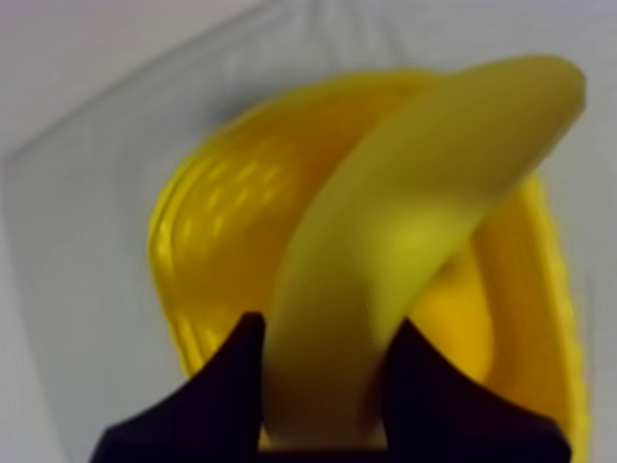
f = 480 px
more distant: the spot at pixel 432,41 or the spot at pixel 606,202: The spot at pixel 432,41.
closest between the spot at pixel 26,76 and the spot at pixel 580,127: The spot at pixel 580,127.
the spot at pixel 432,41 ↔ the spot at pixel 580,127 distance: 0.113 meters.
